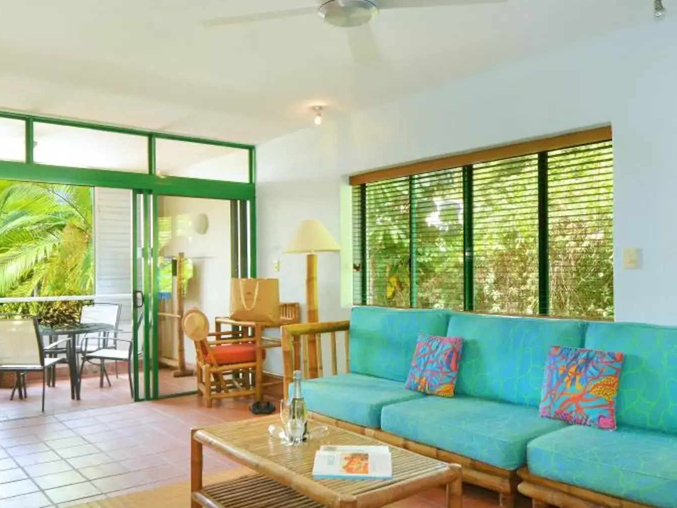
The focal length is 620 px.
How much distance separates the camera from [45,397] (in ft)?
18.7

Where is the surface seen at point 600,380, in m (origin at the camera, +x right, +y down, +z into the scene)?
(1.30, 0.64, 3.19)

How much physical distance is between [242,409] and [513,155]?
3.14 m

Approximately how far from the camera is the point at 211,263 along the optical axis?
7.26m

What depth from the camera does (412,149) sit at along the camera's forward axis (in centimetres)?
498

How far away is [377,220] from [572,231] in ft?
5.91

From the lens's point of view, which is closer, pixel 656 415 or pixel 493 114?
pixel 656 415

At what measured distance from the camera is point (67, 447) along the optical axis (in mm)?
4145

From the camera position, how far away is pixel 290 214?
20.2 feet

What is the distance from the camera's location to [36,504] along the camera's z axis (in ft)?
10.3

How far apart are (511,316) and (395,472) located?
187 cm

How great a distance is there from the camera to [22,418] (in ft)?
16.2

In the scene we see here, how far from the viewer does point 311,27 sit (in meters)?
3.53

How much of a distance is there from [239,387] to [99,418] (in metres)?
1.38

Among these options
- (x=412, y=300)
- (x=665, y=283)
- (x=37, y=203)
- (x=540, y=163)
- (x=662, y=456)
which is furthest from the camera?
(x=37, y=203)

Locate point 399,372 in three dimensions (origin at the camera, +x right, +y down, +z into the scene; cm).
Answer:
(40, 81, 423)

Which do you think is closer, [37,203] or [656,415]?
[656,415]

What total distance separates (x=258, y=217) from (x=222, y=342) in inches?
54.4

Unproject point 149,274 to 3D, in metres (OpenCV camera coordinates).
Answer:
(-1.86, 0.20, 5.92)

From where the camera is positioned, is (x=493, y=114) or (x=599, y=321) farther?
(x=493, y=114)

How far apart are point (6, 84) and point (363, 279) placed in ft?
10.6

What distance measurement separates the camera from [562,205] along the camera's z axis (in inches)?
164

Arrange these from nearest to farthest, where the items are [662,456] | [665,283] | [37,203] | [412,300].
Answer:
[662,456]
[665,283]
[412,300]
[37,203]
